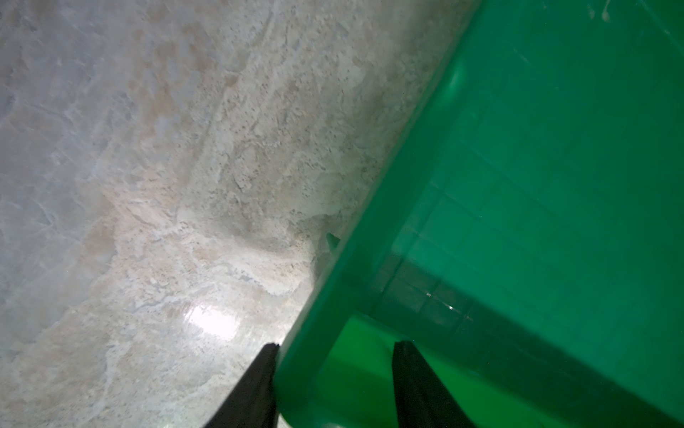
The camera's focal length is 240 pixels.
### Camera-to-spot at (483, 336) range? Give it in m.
0.15

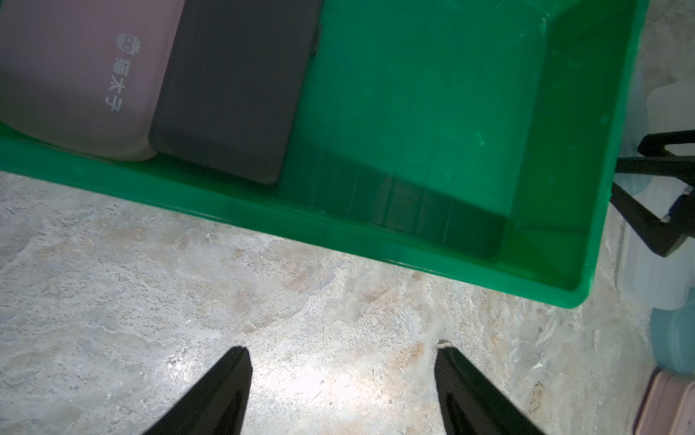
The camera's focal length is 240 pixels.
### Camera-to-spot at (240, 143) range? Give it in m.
0.13

